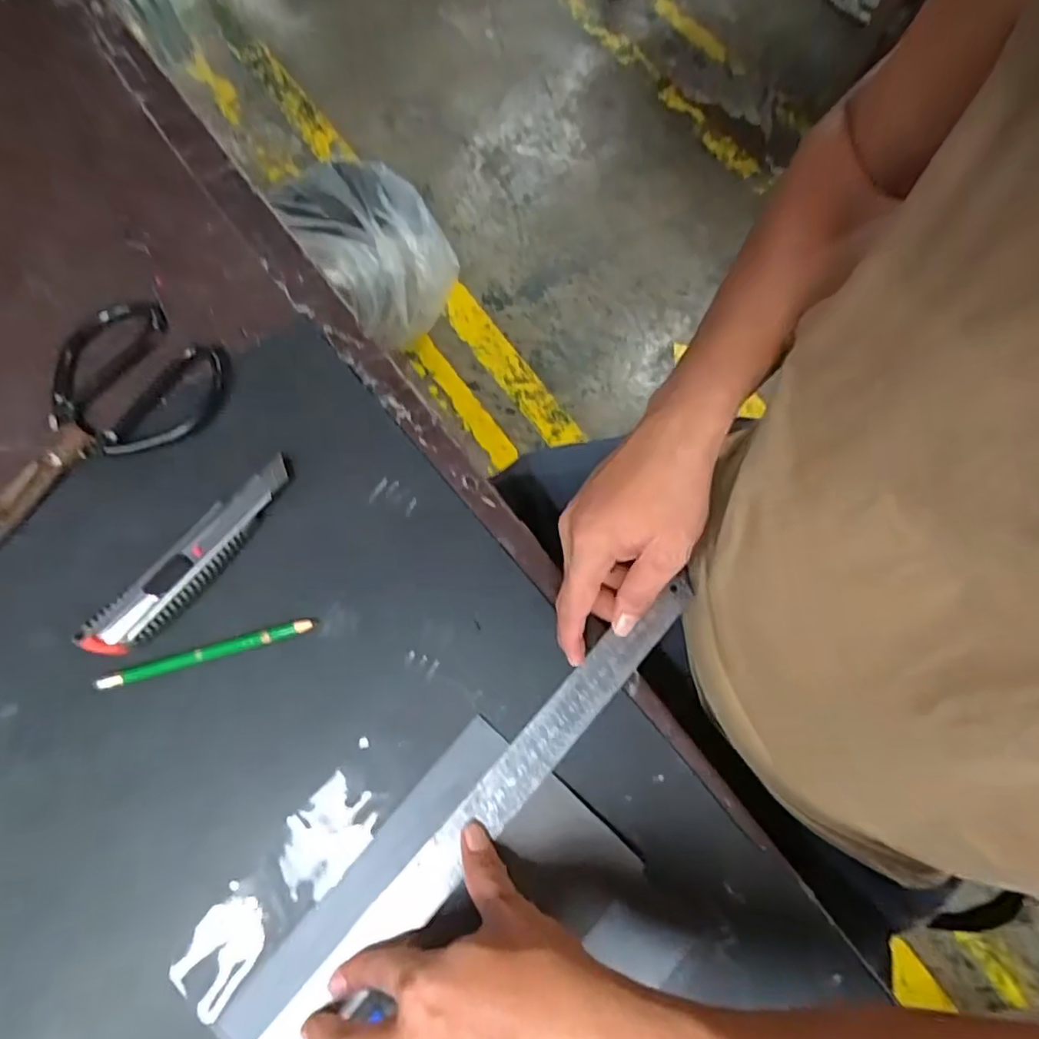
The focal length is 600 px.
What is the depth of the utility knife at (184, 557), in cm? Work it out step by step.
Edges: (86, 651), (289, 463)
True size across the view ≈ 18.5 cm
Size in pixels = √((289 - 86)² + (651 - 463)²) = 277 px
Distance from the camera = focal length · true size / size in pixels = 600 · 18.5 / 277 = 40.1 cm
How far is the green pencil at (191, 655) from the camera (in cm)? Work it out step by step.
Edges: (93, 686), (317, 623)
True size across the view ≈ 15.1 cm
Size in pixels = √((317 - 93)² + (686 - 623)²) = 233 px
Distance from the camera = focal length · true size / size in pixels = 600 · 15.1 / 233 = 38.9 cm
